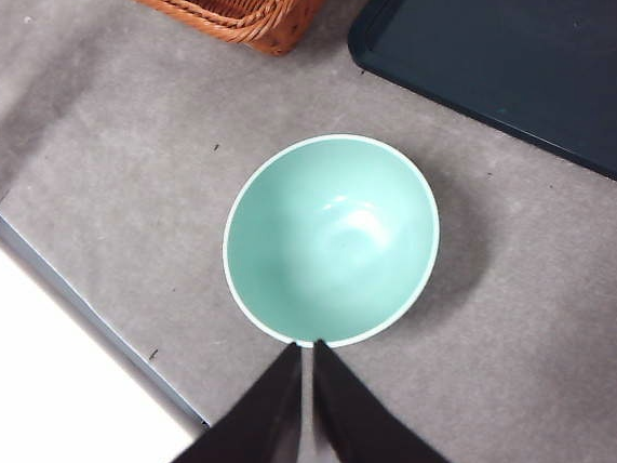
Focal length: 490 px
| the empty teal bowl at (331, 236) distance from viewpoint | 315 millimetres |
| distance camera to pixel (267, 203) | 296 millimetres |
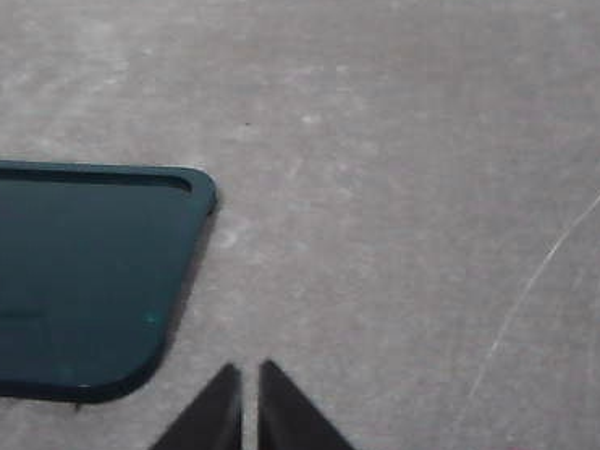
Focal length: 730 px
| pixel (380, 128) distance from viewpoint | 455 millimetres |
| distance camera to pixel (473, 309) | 317 millimetres |
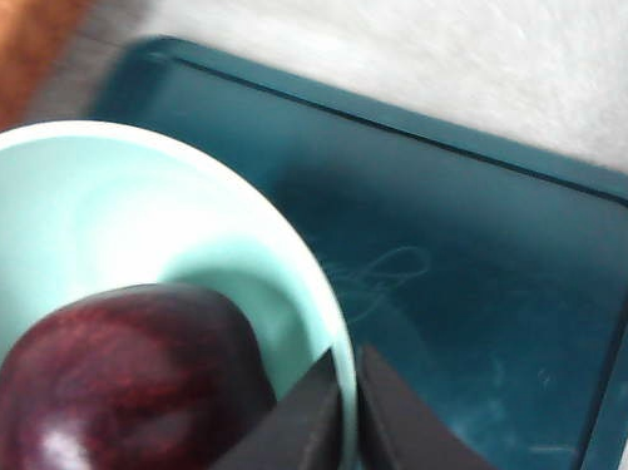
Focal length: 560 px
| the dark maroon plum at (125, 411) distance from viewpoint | 111 millimetres |
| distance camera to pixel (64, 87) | 297 millimetres |
